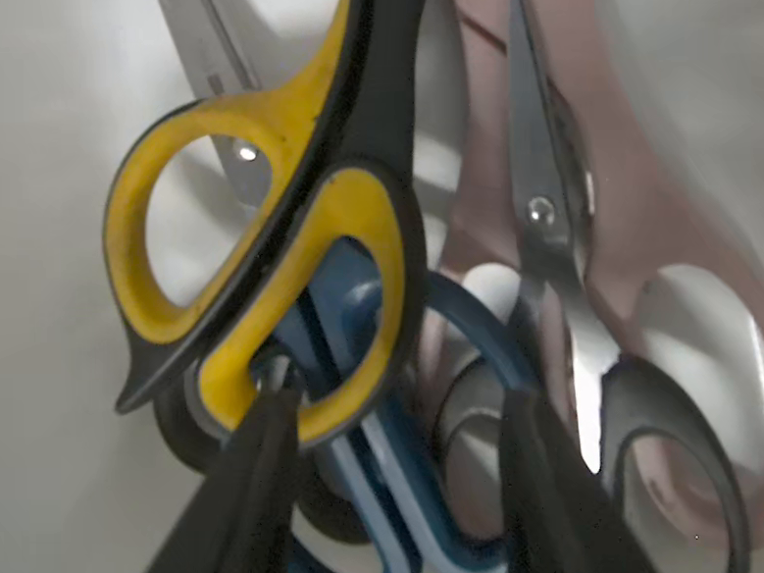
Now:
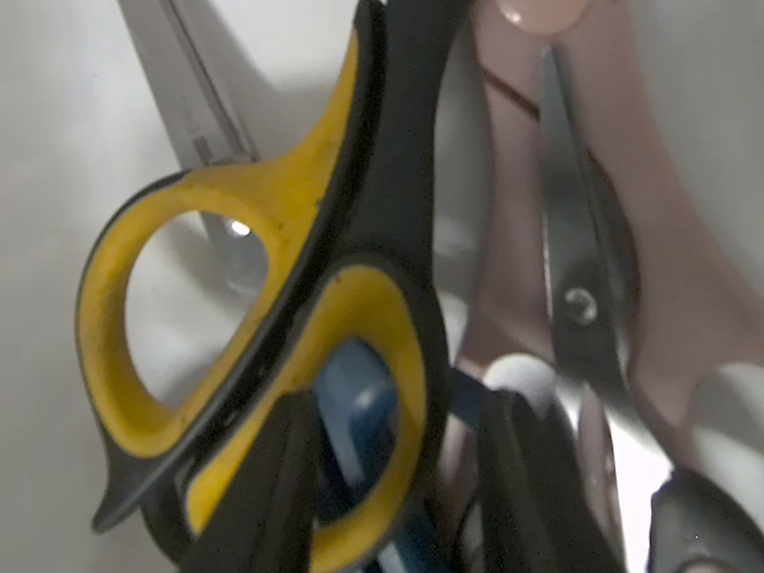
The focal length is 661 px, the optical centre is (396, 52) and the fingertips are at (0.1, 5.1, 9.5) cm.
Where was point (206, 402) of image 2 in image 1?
[217, 293]
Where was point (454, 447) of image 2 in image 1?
[434, 340]
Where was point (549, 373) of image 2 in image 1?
[516, 278]
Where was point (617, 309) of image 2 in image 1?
[574, 220]
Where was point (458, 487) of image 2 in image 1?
[438, 377]
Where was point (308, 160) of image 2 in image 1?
[307, 84]
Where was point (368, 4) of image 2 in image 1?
out of view
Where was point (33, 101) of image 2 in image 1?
[66, 50]
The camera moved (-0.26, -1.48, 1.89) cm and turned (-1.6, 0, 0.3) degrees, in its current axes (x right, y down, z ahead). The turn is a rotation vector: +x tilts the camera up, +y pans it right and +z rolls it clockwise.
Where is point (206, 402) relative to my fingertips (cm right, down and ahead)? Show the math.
Match in image 1: (217, 293)
Lens distortion: small
Corrected for the turn = (217, 293) rotated by (1.6, 0, -0.3) degrees = (220, 273)
Parallax in y = 273 - 402 = -129 px
Pixels from centre = 273 - 52 = 221 px
Depth = (focal length * move down - pixels from centre * move ahead) / parallax = (661 * (-1.48) - 221 * 1.89) / (-129) = (-978.28 - 417.69) / (-129) = -1395.97 / (-129) = 10.8 cm
Right of the camera ~ -3.1 cm
Down from the camera ~ 5.4 cm
Offset = (right, down, depth) - fingertips = (-3.1, 5.4, 10.8) - (0.1, 5.1, 9.5) = (-3.2, 0.3, 1.3) cm
Between the fingers? maybe
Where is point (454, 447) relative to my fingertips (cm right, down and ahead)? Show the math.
Match in image 1: (434, 340)
Lens distortion: small
Corrected for the turn = (434, 340) rotated by (1.6, 0, -0.3) degrees = (435, 318)
Parallax in y = 318 - 447 = -129 px
Pixels from centre = 318 - 52 = 266 px
Depth = (focal length * move down - pixels from centre * move ahead) / parallax = (661 * (-1.48) - 266 * 1.89) / (-129) = (-978.28 - 502.74) / (-129) = -1481.02 / (-129) = 11.5 cm
Right of the camera ~ 1.0 cm
Down from the camera ~ 6.4 cm
Offset = (right, down, depth) - fingertips = (1.0, 6.4, 11.5) - (0.1, 5.1, 9.5) = (0.9, 1.3, 2.0) cm
Between the fingers? no
